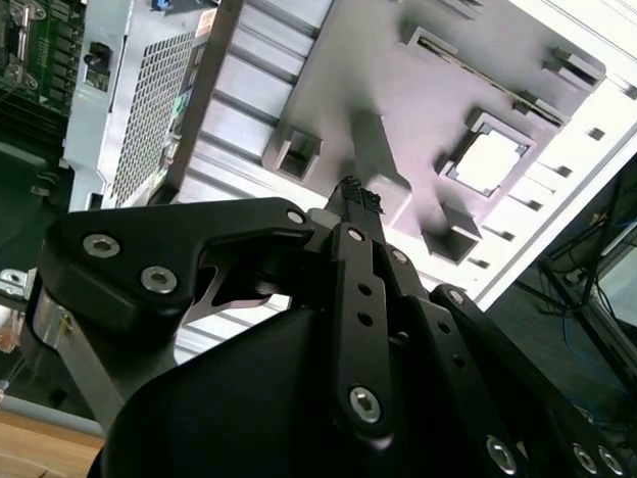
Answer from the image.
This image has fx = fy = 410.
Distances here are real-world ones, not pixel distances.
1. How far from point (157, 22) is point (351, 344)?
About 0.190 meters.
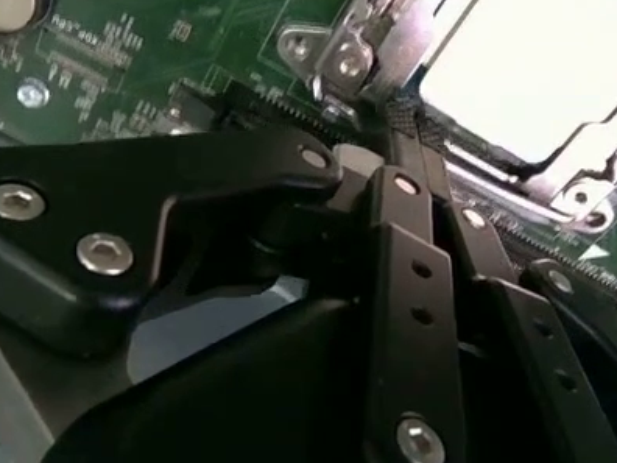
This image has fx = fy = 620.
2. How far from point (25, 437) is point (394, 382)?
About 0.040 meters.
